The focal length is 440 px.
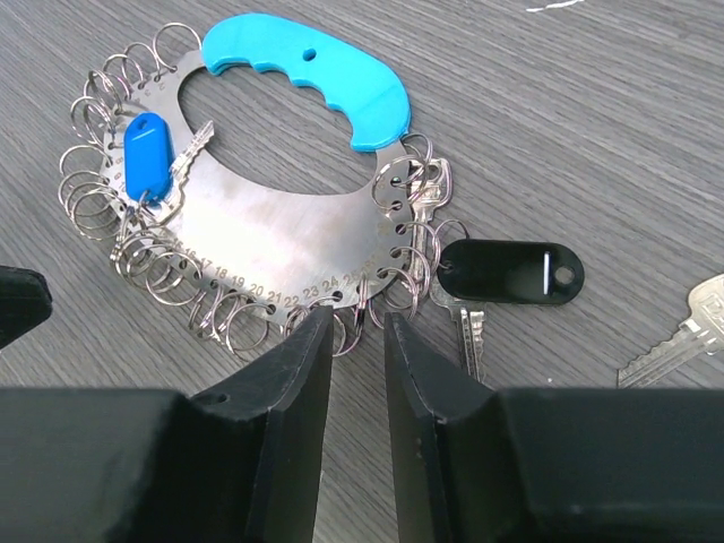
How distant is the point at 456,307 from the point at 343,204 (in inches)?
2.38

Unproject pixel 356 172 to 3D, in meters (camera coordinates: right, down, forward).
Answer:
(-0.003, -0.040, 0.180)

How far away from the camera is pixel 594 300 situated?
0.145 meters

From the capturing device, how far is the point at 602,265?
14.7 centimetres

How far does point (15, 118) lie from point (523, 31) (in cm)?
26.7

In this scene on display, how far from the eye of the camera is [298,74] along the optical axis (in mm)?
192

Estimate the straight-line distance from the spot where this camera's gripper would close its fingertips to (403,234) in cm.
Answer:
4.1

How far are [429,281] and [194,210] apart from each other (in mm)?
108

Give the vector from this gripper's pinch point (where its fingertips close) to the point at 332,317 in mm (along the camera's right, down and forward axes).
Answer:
(-8, -2, 8)

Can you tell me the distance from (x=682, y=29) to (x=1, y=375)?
317 mm

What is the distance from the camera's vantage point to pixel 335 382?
0.161 meters

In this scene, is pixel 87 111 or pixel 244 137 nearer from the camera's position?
pixel 244 137

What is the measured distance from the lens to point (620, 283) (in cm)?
14.5

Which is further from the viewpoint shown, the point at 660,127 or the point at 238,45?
the point at 238,45

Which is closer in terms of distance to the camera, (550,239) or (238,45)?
(550,239)

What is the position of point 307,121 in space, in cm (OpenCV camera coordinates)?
(-2.5, -6.5, 19.3)

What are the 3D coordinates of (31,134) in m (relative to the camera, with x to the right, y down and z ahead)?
(-0.180, -0.074, 0.238)

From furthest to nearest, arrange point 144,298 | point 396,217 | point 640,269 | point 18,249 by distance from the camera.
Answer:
1. point 18,249
2. point 144,298
3. point 396,217
4. point 640,269

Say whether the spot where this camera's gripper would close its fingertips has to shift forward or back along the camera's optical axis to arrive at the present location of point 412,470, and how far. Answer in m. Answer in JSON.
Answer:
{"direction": "back", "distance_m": 0.079}

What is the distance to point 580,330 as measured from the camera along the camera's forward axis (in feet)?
0.474

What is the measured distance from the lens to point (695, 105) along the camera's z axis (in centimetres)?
15.2

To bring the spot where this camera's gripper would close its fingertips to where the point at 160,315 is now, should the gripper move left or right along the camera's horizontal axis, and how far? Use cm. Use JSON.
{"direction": "left", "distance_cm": 8.4}

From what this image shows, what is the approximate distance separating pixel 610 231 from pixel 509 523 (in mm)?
138

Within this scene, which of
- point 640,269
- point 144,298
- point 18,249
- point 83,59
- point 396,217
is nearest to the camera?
point 640,269

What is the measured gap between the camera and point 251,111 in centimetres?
20.2

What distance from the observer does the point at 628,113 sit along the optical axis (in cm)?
15.8

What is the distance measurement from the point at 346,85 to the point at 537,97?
7.6cm
